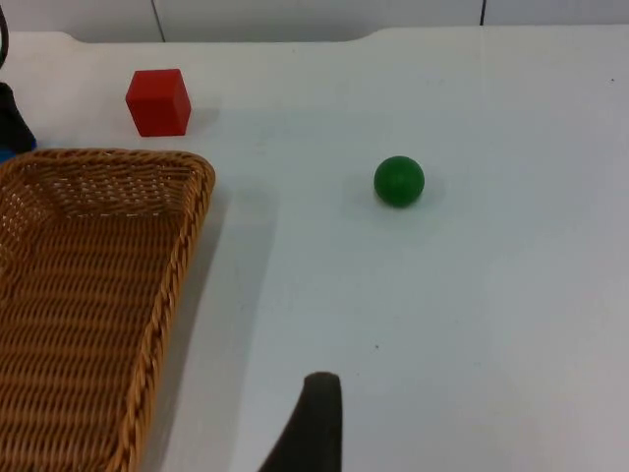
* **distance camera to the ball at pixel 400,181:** 0.514 metres
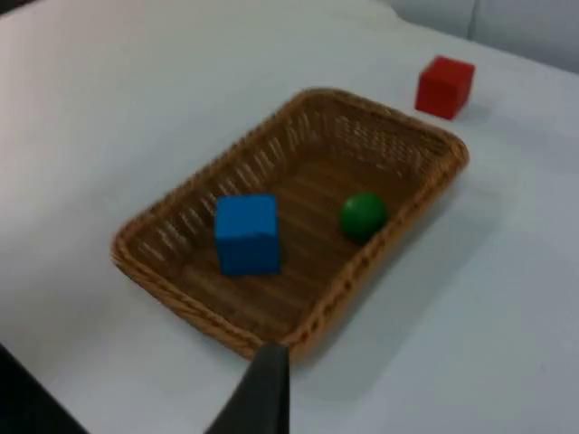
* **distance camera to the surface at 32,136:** 0.657 metres
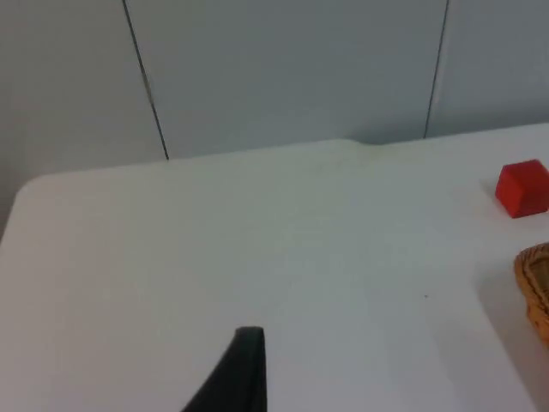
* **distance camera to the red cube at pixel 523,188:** 0.636 metres
